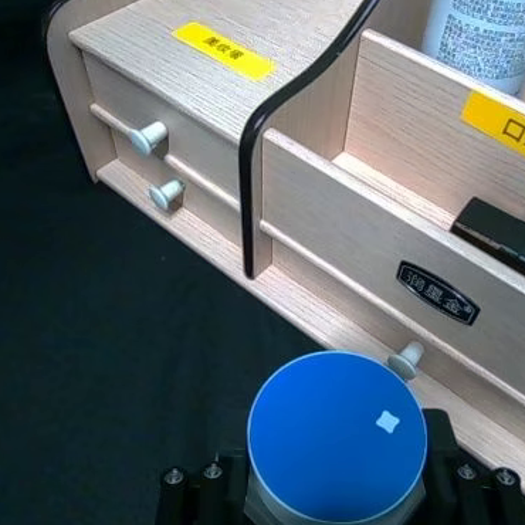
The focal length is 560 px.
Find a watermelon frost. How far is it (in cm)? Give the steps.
Pixel: (338, 440)
Edges: (247, 448), (427, 452)
Size in the image = sqrt((427 - 247)**2 + (452 - 448)**2) = 180 px
Physical size ~ 4.7 cm
Depth = focal length * physical size / size in the image = 560 * 4.7 / 180 = 14.6 cm
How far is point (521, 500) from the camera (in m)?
0.13
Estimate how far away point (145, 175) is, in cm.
28.5
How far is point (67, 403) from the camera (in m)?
0.22
